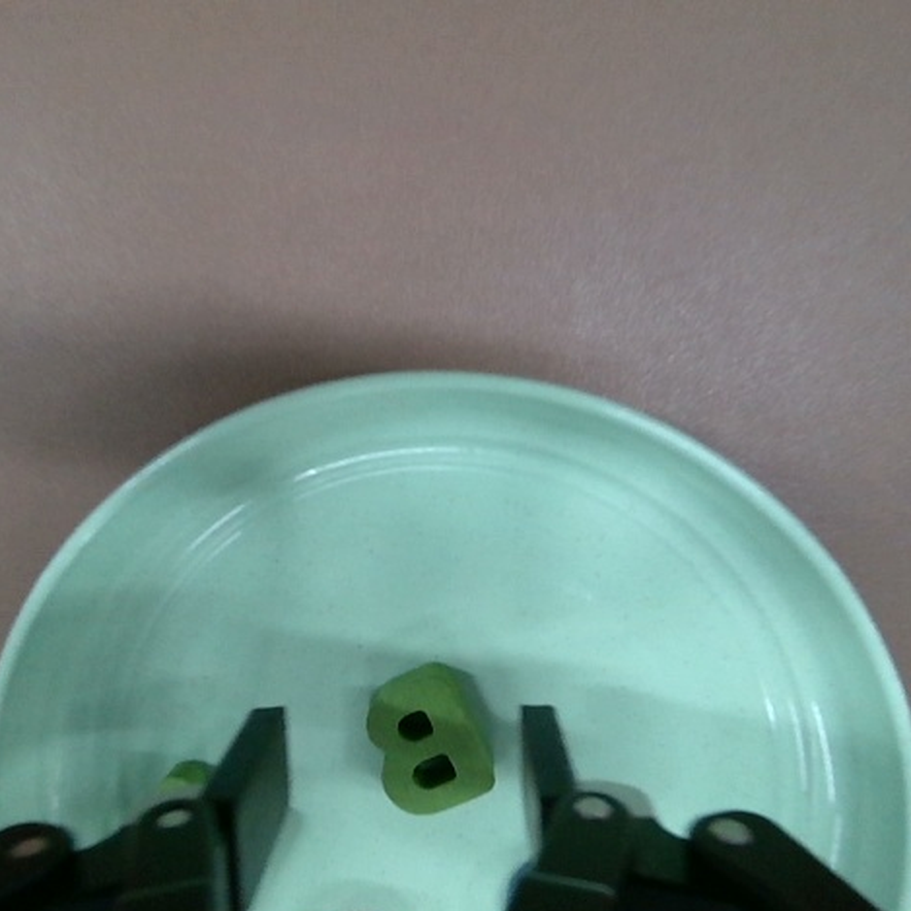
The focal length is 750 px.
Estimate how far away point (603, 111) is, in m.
0.158
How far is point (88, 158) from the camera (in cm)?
16.4
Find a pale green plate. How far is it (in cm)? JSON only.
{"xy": [517, 533], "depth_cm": 16.8}
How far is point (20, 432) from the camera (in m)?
0.173
